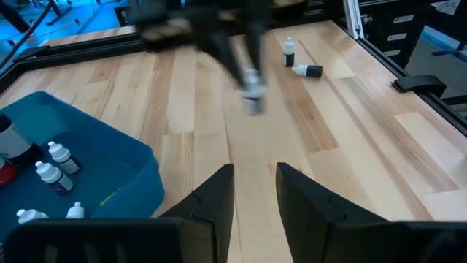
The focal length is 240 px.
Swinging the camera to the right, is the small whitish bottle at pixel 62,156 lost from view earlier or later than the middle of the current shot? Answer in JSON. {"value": "earlier"}
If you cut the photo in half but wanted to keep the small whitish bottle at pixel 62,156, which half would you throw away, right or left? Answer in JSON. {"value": "right"}
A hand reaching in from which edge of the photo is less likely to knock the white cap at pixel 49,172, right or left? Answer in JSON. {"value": "right"}
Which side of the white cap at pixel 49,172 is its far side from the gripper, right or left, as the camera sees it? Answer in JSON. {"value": "left"}
